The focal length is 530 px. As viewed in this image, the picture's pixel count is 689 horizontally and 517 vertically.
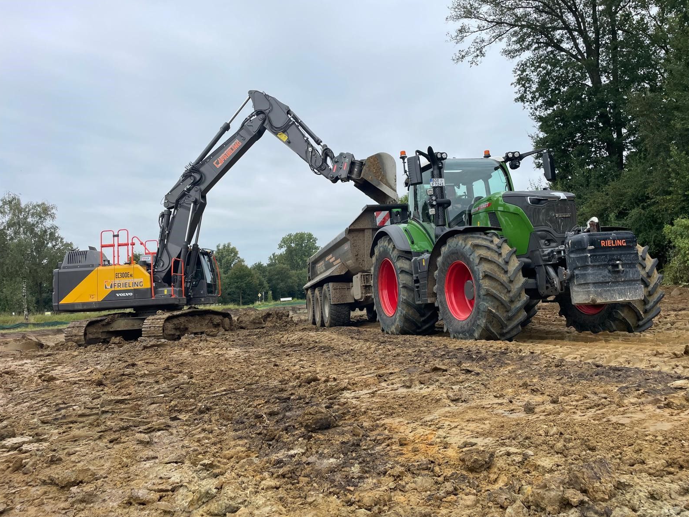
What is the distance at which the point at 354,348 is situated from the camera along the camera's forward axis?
7.37m

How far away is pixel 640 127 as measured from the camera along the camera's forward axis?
18.0 m

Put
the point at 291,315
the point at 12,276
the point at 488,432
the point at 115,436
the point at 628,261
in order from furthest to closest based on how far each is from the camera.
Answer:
the point at 12,276 > the point at 291,315 > the point at 628,261 > the point at 115,436 > the point at 488,432

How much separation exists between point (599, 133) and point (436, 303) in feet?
59.0

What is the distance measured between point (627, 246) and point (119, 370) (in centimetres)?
649

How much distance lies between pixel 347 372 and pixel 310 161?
830cm

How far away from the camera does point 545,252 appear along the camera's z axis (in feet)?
21.7

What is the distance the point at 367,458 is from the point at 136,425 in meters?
2.01

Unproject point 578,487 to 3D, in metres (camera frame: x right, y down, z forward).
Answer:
(0.95, 0.93, 2.16)

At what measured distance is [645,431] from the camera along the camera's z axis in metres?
2.63

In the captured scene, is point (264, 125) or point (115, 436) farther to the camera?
point (264, 125)

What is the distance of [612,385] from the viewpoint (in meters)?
3.69

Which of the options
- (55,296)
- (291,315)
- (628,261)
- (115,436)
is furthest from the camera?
(291,315)

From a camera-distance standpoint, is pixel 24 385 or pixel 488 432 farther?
pixel 24 385

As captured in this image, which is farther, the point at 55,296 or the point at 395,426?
the point at 55,296

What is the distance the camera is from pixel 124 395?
5.22 meters

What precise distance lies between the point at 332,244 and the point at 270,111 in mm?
3805

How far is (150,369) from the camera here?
6.88 metres

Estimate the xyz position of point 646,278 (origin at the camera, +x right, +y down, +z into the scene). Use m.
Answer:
(3.70, 0.25, 6.52)

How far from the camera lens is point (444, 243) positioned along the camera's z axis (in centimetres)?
748

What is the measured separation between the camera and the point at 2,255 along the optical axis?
4185 cm

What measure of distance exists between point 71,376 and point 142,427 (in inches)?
144

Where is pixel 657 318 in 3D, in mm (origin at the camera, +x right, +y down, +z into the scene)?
(5056, 974, 8617)
